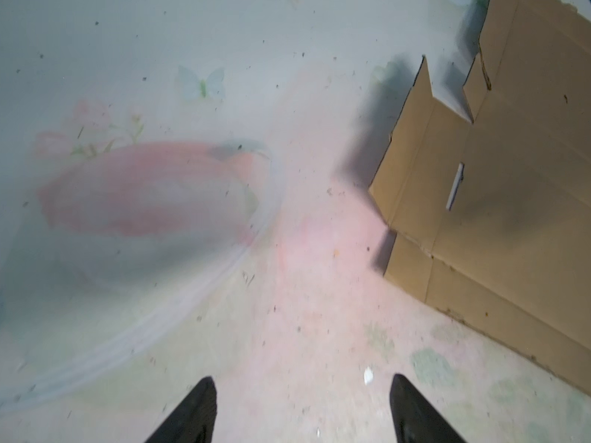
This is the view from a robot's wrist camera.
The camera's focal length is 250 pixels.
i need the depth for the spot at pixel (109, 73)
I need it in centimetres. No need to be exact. 23 centimetres
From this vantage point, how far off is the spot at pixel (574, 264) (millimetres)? 280 millimetres
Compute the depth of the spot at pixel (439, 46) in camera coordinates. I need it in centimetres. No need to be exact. 32 centimetres
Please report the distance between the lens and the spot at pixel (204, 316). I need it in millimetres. 200 millimetres
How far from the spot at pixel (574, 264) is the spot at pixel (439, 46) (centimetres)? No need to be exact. 29 centimetres
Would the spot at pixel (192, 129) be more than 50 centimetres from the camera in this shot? no
